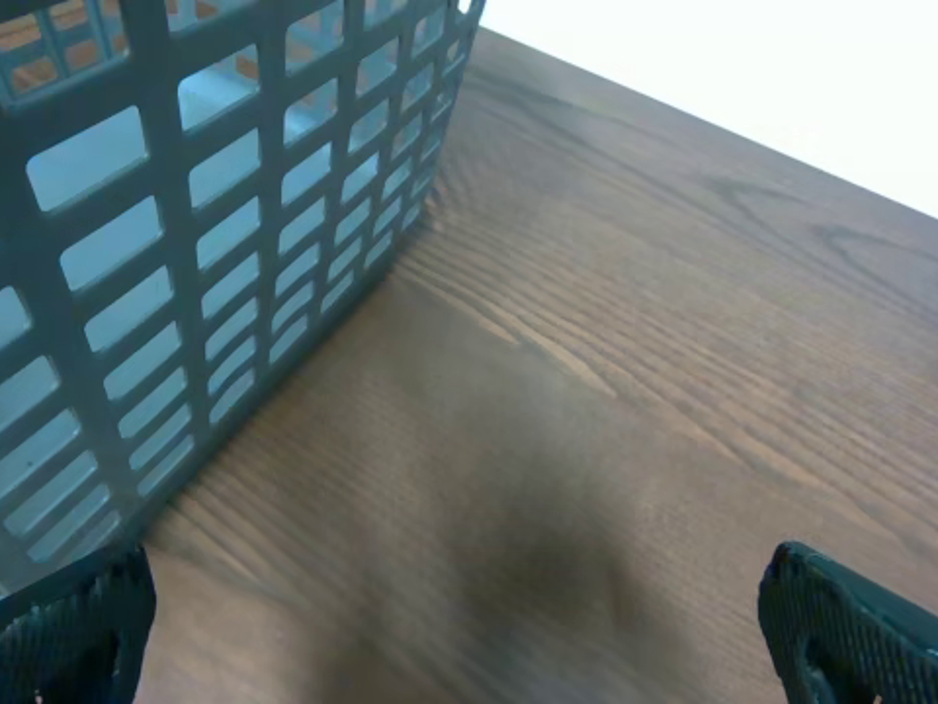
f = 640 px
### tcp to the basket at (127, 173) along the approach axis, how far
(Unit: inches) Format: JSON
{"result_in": 2.5}

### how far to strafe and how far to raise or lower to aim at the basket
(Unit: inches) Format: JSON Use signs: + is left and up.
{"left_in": 2.6, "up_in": 1.9}

